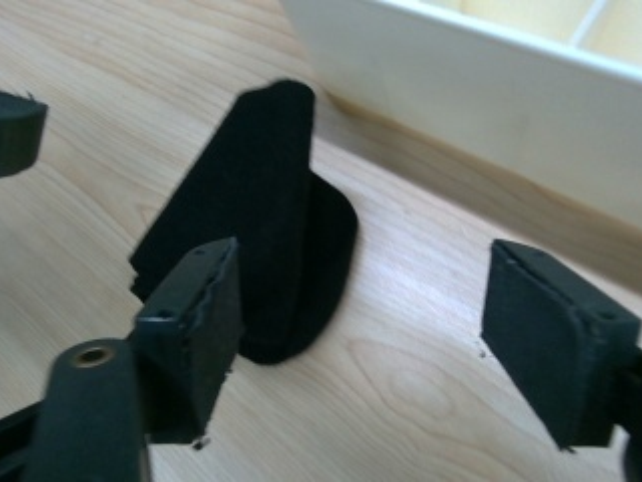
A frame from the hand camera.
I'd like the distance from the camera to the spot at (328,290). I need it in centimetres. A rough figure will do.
It's about 18 centimetres away.
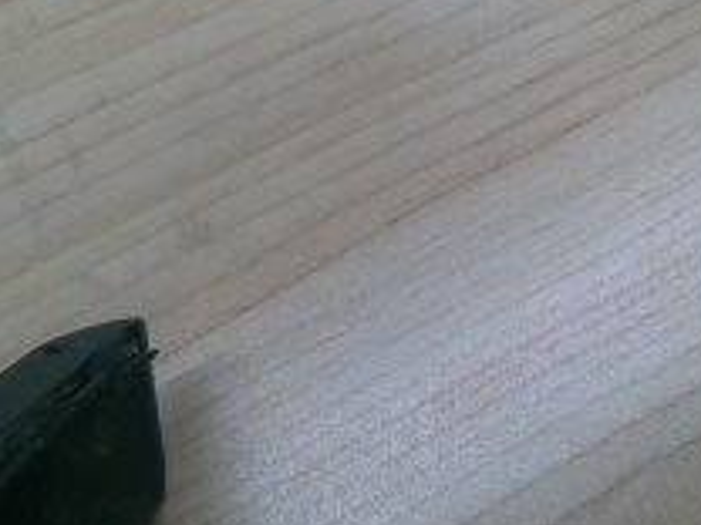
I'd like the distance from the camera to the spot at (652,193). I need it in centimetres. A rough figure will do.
It's about 11 centimetres away.
